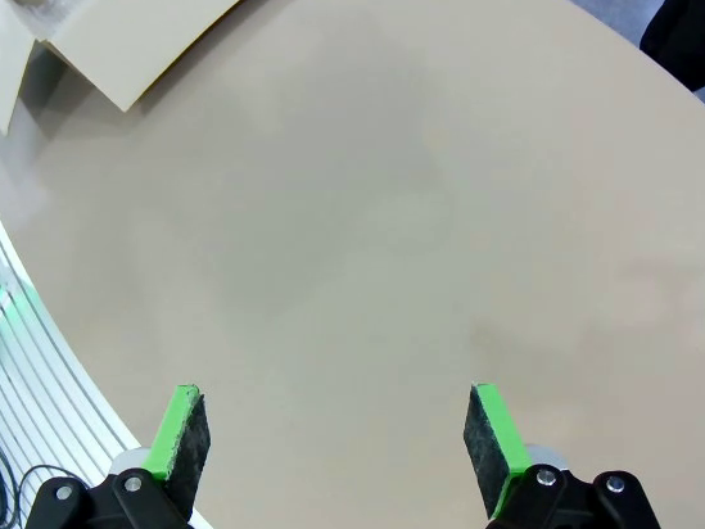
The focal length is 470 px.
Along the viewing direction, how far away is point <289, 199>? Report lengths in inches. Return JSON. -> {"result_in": 15.0}
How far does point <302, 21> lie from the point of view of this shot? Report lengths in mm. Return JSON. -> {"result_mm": 416}
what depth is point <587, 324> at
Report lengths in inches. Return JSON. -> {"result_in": 12.8}
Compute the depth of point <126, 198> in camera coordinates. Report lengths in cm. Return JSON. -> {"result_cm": 42.2}
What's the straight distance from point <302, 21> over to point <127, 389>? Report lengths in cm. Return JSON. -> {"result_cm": 39.0}
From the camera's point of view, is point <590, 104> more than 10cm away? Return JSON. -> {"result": true}
